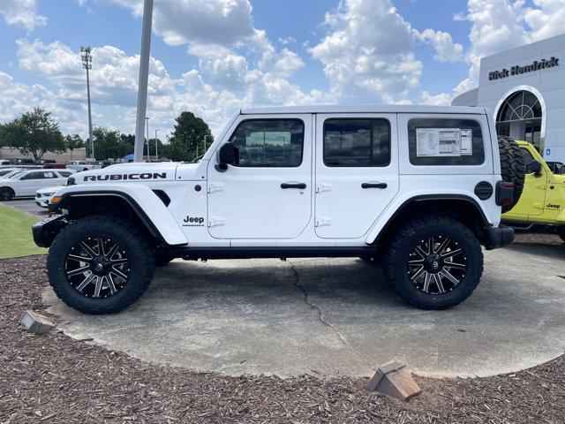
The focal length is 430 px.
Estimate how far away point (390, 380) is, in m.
2.830
